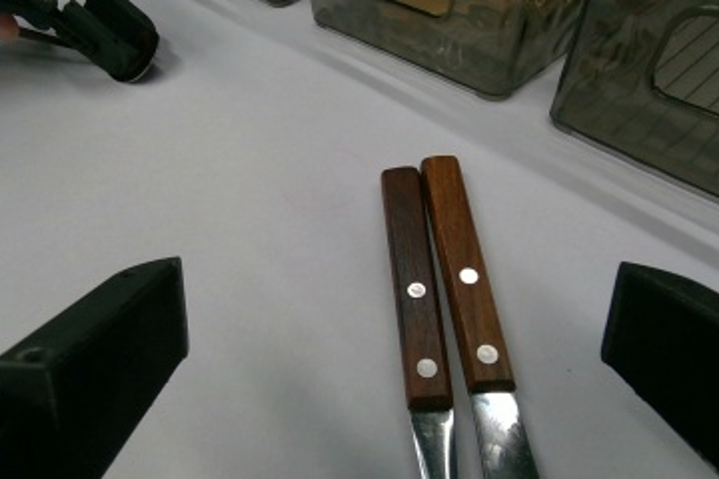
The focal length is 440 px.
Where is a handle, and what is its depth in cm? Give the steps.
Position in the image: (424, 364)
Edge pixels: (394, 292), (436, 286)
Size in pixels = √((436 - 394)² + (292 - 286)²) = 42 px
True size ≈ 1.3 cm
Distance from the camera = focal length × true size / size in pixels = 440 × 1.3 / 42 = 13.6 cm
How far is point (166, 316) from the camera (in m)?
0.078
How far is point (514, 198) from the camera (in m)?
0.173
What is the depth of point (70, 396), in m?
0.056
